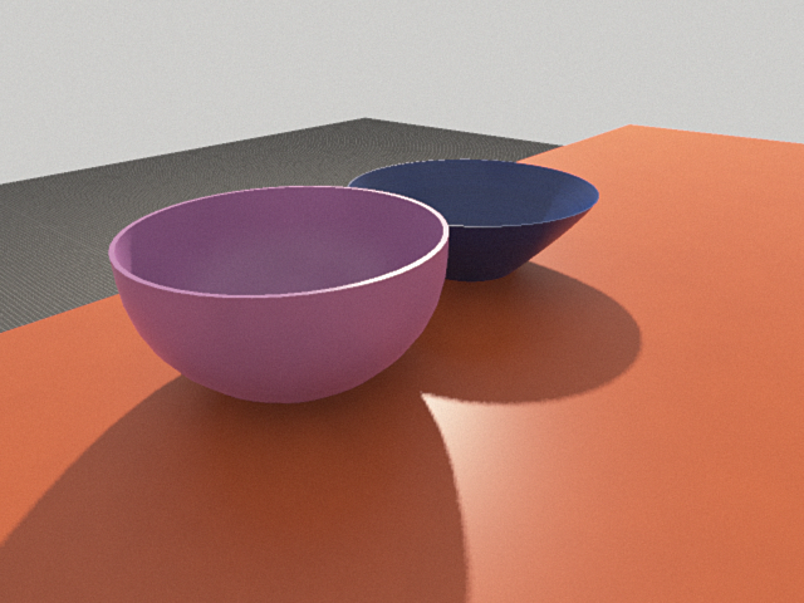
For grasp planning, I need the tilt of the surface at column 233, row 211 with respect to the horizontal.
87 deg
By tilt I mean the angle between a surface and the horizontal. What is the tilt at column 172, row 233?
86 deg
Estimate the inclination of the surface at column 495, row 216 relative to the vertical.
44 deg
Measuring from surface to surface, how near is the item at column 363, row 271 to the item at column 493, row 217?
0.013 m
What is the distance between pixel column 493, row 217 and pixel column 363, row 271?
0.169 m
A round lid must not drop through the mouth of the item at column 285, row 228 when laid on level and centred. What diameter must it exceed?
0.155 m
